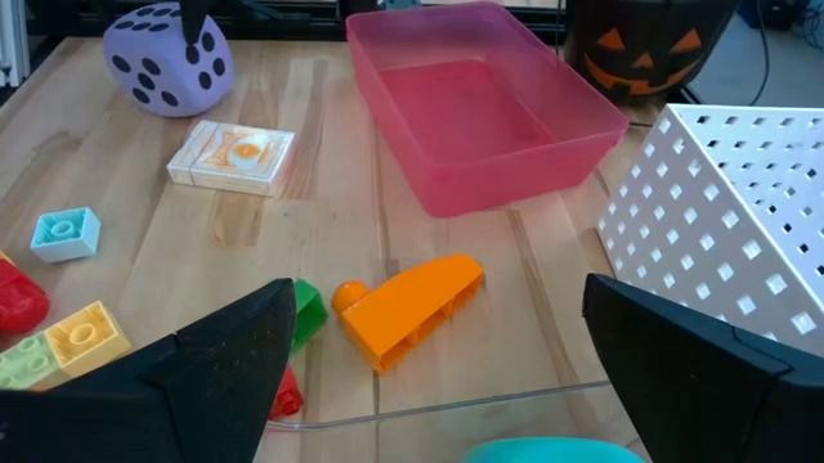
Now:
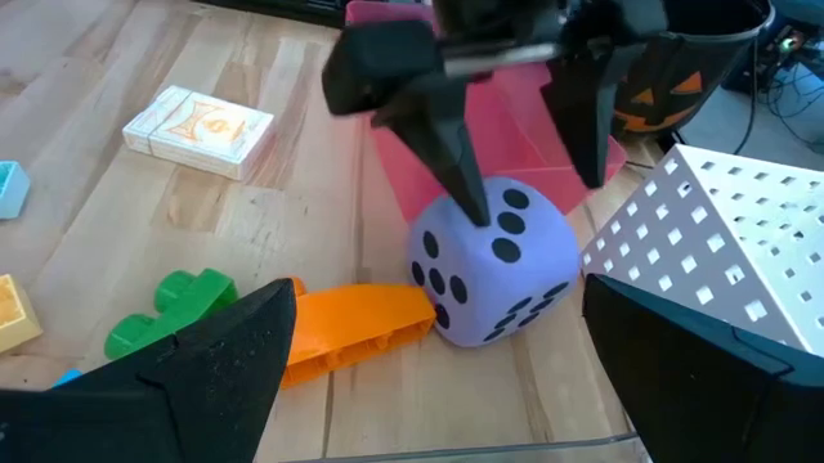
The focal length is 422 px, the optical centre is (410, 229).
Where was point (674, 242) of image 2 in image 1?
[675, 197]
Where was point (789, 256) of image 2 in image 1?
[806, 194]
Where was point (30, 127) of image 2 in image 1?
[92, 177]
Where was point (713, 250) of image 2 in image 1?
[710, 198]
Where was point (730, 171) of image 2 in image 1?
[727, 121]
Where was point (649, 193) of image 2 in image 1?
[648, 154]
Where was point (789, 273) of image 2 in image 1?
[807, 211]
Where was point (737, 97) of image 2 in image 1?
[763, 36]
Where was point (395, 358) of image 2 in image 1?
[430, 336]
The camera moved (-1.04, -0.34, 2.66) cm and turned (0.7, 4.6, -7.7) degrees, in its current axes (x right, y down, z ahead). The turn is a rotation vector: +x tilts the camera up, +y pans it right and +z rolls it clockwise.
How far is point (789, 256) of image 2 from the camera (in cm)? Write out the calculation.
Match in image 1: (806, 194)
Lens distortion: small
Without the rotation = (806, 194) rotated by (-0.7, -4.6, 7.7) degrees = (747, 249)
Parallax in x = 747 - 789 = -42 px
Pixels from centre = 747 - 410 = 337 px
Depth = (focal length · move right - pixels from centre · move ahead) / parallax = (422 · (-1.04) - 337 · 2.66) / (-42) = (-438.88 - 896.42) / (-42) = -1335.3 / (-42) = 31.8 cm
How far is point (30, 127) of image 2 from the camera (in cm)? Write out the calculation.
Match in image 1: (92, 177)
Lens distortion: small
Without the rotation = (92, 177) rotated by (-0.7, -4.6, 7.7) degrees = (47, 132)
Parallax in x = 47 - 30 = 17 px
Pixels from centre = 47 - 410 = -363 px
Depth = (focal length · move right - pixels from centre · move ahead) / parallax = (422 · (-1.04) - (-363) · 2.66) / 17 = (-438.88 - (-965.58)) / 17 = 526.7 / 17 = 31.0 cm
